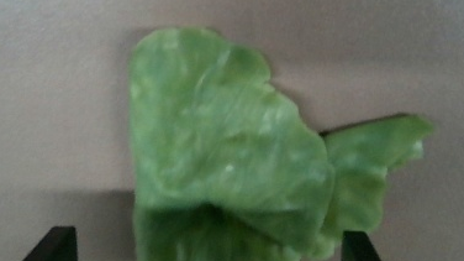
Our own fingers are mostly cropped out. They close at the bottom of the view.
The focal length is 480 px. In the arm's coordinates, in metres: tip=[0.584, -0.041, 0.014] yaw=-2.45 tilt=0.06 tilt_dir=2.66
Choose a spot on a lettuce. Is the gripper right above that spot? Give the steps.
Lettuce: pixel (217, 182)
Where the gripper would land: (209, 255)
Error right in the image ≈ 0.004 m
Error up in the image ≈ 0.027 m
Image right, in the arm's axes = (cos(yaw), sin(yaw)) = (cos(-2.45), sin(-2.45)) = (-0.770, -0.638)
Image up, in the arm's axes = (-sin(yaw), cos(yaw)) = (0.638, -0.770)
Move = error right × image right + error up × image up = 0.004 × (-0.770, -0.638) + 0.027 × (0.638, -0.770) = (0.014, -0.023) m
New position = tip + move = (0.584, -0.041) + (0.014, -0.023) = (0.598, -0.064) m
Distance to move = √(0.014² + (-0.023)²) = 0.027 m
Lined up (within 0.02 m)? 0.027 ≥ 0.02, so no
